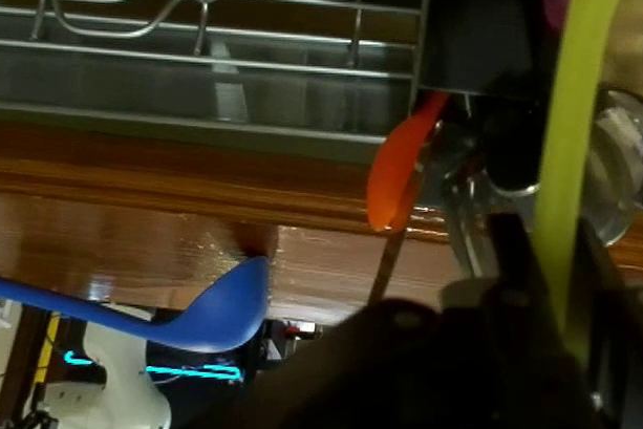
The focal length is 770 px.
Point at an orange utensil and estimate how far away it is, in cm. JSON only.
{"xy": [392, 173], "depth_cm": 27.7}
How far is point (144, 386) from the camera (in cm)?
129.9
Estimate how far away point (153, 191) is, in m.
0.429
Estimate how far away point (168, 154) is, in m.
0.428
